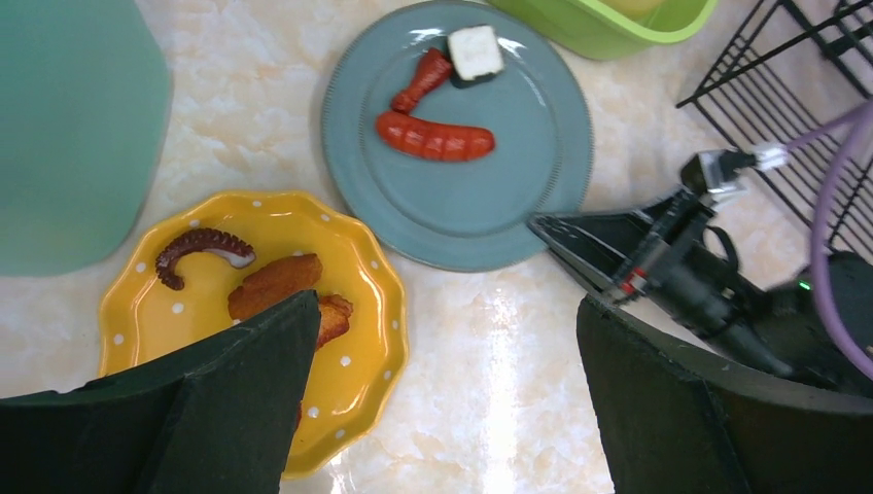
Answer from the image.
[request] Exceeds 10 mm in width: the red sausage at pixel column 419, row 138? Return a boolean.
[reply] True
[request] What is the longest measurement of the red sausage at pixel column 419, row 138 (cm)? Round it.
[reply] 9 cm.
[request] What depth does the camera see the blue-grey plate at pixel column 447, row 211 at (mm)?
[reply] 355 mm.
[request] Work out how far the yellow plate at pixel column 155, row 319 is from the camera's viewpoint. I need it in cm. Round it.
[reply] 29 cm.
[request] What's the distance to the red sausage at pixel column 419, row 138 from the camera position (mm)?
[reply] 334 mm.
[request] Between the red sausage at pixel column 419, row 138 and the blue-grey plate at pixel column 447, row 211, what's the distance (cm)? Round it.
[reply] 6 cm.
